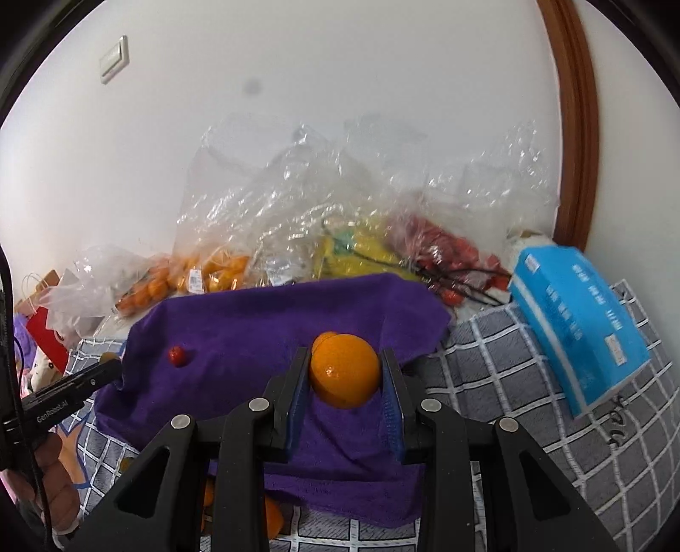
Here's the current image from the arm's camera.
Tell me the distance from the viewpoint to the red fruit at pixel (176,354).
About 9.9 inches.

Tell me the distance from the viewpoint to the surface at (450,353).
About 8.5 inches.

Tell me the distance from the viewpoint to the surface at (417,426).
About 2.8 inches.

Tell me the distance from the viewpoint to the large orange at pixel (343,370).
About 4.0 inches.

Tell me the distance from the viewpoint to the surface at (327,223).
About 12.2 inches.

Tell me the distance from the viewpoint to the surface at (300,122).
About 12.4 inches.

